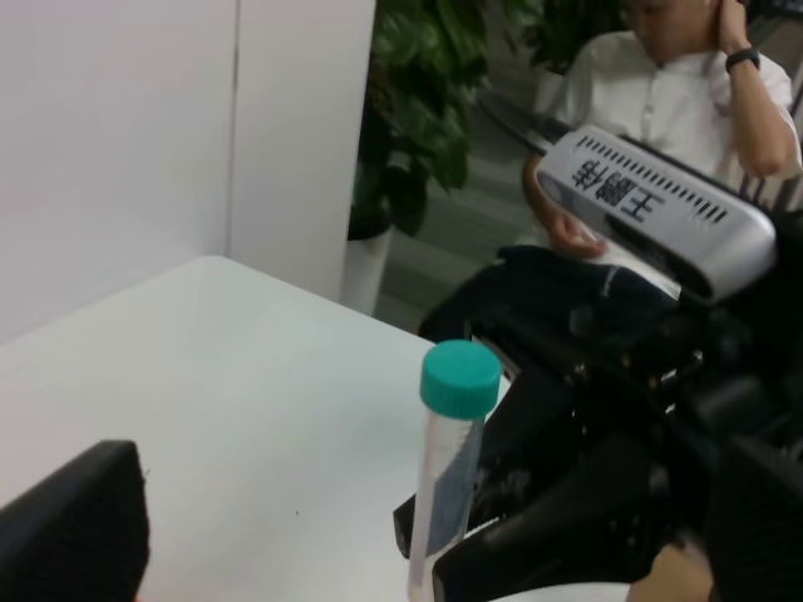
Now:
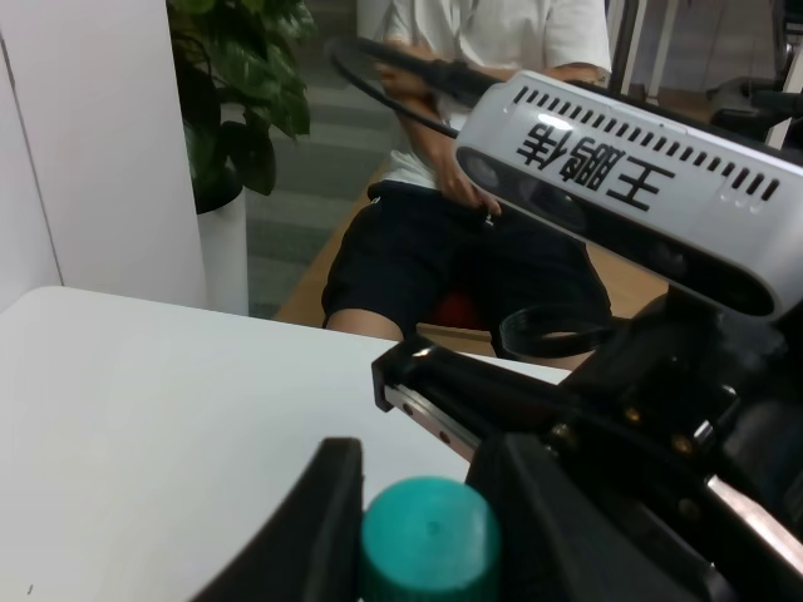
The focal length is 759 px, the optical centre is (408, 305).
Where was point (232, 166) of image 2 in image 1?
[388, 205]
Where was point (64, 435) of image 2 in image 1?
[200, 367]
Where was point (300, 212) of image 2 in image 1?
[436, 264]
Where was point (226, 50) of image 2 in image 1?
[409, 104]
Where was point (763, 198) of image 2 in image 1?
[714, 221]
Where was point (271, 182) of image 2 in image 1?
[418, 226]
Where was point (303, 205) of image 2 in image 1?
[441, 258]
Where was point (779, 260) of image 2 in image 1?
[714, 263]
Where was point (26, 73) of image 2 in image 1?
[248, 83]
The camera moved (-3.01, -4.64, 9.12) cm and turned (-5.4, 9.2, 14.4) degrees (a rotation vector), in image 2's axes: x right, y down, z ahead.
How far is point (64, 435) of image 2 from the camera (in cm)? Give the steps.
Match in image 1: (200, 367)
Lens distortion: small
With the camera's turn undone = (200, 367) rotated by (5.4, -9.2, -14.4) degrees = (79, 365)
Disparity in y = 365 - 435 = -70 px
Pixels from centre = 365 - 305 = 60 px
Depth = (focal length * move down - pixels from centre * move ahead) / disparity = (759 * (-4.64) - 60 * 9.12) / (-70) = (-3521.76 - 547.2) / (-70) = -4068.96 / (-70) = 58.1 cm
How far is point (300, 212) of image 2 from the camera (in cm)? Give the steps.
Match in image 1: (436, 264)
Lens distortion: small
With the camera's turn undone = (436, 264) rotated by (5.4, -9.2, -14.4) degrees = (294, 201)
Disparity in y = 201 - 212 = -11 px
Pixels from centre = 201 - 305 = -104 px
Depth = (focal length * move down - pixels from centre * move ahead) / disparity = (759 * (-4.64) - (-104) * 9.12) / (-11) = (-3521.76 - (-948.48)) / (-11) = -2573.28 / (-11) = 233.9 cm
